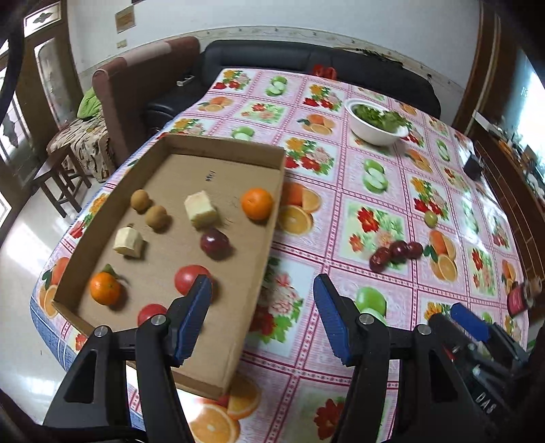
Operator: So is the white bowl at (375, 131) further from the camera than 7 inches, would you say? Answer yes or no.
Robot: Yes
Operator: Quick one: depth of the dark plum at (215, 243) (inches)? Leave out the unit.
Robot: 8.0
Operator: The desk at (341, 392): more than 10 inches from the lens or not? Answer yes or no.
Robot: No
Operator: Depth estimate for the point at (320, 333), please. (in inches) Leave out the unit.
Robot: 6.9
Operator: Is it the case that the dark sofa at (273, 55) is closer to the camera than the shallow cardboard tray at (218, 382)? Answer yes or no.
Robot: No
